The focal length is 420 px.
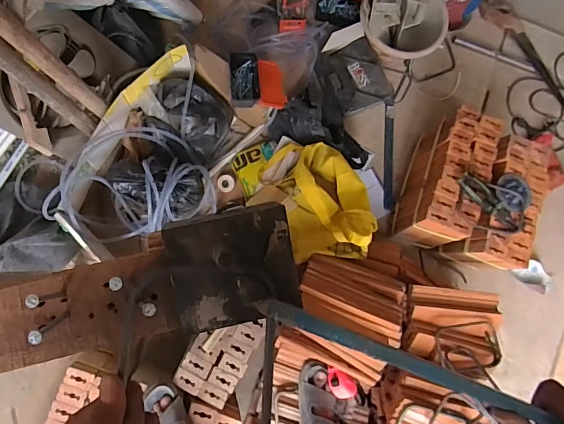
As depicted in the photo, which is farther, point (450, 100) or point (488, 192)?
point (450, 100)

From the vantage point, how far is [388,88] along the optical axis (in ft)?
4.367

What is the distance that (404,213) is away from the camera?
1.286 metres

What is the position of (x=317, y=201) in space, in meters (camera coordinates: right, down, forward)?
(0.090, -0.032, 1.174)

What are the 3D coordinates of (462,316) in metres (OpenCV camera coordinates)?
(0.424, 0.246, 1.103)

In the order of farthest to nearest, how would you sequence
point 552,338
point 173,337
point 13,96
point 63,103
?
point 552,338, point 173,337, point 13,96, point 63,103

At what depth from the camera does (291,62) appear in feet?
4.344

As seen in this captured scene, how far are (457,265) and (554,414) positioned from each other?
1062mm

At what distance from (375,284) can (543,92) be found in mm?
942

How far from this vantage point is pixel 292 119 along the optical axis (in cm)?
124.2

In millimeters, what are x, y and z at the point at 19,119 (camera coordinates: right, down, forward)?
(-676, -237, 986)

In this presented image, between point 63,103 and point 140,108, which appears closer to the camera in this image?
point 63,103

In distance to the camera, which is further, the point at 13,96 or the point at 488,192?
the point at 488,192

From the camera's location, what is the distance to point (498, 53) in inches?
57.89

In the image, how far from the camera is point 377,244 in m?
1.297

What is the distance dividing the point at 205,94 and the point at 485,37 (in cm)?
97.5

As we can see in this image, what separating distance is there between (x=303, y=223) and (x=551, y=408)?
0.837 m

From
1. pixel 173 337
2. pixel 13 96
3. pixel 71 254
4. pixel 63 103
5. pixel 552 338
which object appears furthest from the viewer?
pixel 552 338

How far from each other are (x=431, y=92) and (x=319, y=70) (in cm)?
40.5

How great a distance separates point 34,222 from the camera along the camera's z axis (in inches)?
38.55

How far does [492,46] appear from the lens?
4.806ft

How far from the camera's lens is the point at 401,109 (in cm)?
142.5

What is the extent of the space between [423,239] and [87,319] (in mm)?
1066
